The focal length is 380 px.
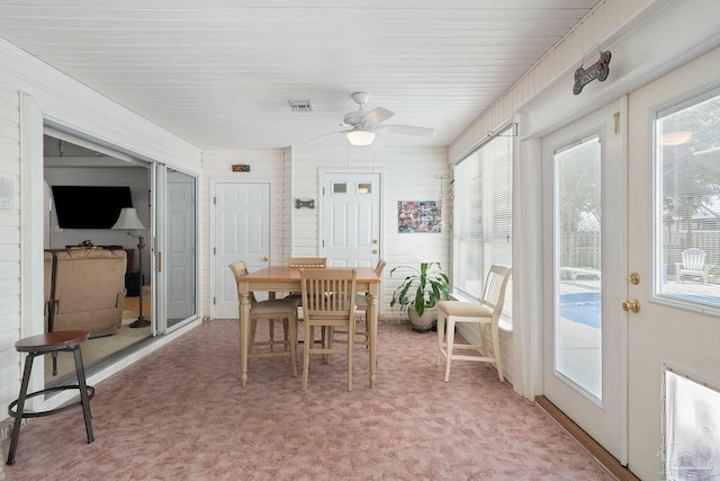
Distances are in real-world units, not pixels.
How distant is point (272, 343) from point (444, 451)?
190 centimetres

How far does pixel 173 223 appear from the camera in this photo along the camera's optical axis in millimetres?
5133

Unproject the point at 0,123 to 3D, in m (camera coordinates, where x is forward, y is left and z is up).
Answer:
(2.42, 2.29, 0.74)

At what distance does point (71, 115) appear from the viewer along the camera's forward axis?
3018 mm

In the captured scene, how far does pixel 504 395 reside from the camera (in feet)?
9.76

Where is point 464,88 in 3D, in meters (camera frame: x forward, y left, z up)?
(3.27, -0.89, 1.30)

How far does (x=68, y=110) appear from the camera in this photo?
9.79 ft

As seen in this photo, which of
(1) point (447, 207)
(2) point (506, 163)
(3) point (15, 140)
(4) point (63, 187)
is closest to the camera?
(3) point (15, 140)

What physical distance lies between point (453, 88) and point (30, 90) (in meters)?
3.17

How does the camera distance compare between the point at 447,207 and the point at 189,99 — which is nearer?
the point at 189,99

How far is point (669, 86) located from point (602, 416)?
1.73 m

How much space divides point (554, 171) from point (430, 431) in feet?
6.35

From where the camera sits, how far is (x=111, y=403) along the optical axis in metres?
2.84

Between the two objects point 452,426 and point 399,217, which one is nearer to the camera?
point 452,426

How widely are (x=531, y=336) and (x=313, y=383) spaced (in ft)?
5.85

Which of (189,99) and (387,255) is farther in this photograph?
(387,255)

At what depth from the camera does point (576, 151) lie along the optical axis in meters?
2.40

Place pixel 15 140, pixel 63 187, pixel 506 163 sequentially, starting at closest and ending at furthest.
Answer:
pixel 15 140 → pixel 506 163 → pixel 63 187

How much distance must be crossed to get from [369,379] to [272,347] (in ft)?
4.47

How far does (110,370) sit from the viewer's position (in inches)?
134

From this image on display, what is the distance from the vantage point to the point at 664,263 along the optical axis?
5.64 feet

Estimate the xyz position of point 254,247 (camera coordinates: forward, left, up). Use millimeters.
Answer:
(5520, 1525, -98)

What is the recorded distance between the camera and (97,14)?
2148 mm
